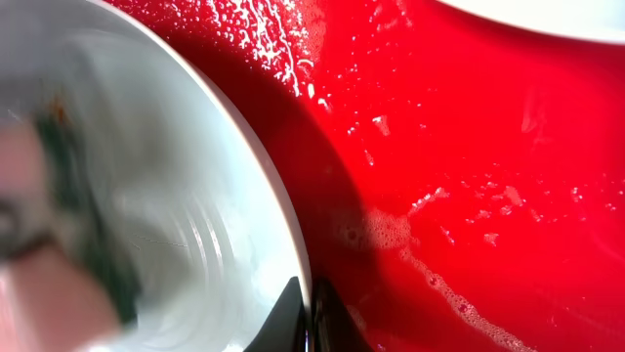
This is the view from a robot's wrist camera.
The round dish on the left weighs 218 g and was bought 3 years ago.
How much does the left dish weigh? The left dish weighs 218 g.
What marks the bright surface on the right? It is dotted with shiny droplets and a trail of small bubbles.
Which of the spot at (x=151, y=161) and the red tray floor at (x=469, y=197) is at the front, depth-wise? the red tray floor at (x=469, y=197)
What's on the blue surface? The surface is red, not blue.
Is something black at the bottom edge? Yes, a black pointed tip.
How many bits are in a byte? A byte normally has eight bits.
